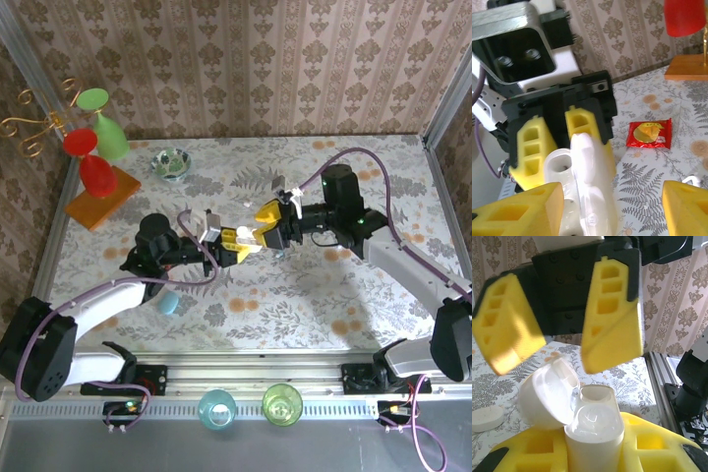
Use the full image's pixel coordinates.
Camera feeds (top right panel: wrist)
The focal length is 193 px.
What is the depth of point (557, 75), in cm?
16.4
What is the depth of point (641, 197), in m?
0.349
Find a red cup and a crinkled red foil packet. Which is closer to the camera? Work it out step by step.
Red cup: at (685, 17), depth ≈ 38.1 cm
Crinkled red foil packet: at (650, 133), depth ≈ 43.4 cm
Compare the depths: 38.1 < 43.4
Closer to the camera: red cup
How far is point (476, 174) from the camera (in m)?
0.545
